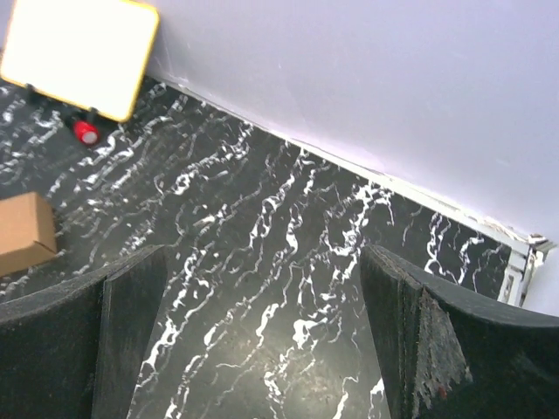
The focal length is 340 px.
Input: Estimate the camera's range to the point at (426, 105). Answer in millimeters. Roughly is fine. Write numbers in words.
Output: Four hundred eighty-six millimetres.
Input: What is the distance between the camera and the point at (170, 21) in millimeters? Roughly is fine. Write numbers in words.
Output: Six hundred ten millimetres.
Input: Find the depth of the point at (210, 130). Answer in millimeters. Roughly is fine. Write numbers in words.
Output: Six hundred fifty-nine millimetres.
